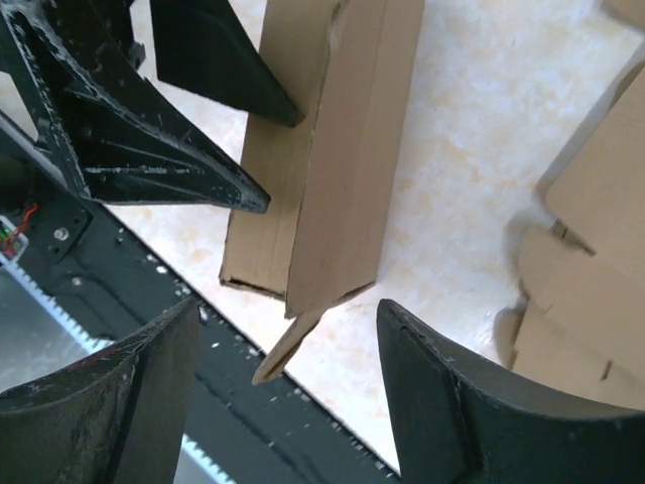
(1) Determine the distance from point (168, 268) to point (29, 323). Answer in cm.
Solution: 18.1 cm.
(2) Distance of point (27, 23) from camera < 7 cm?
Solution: No.
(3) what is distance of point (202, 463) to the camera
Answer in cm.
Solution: 42.8 cm.
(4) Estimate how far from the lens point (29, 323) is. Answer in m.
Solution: 0.466 m.
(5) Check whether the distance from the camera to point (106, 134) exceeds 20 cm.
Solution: No.
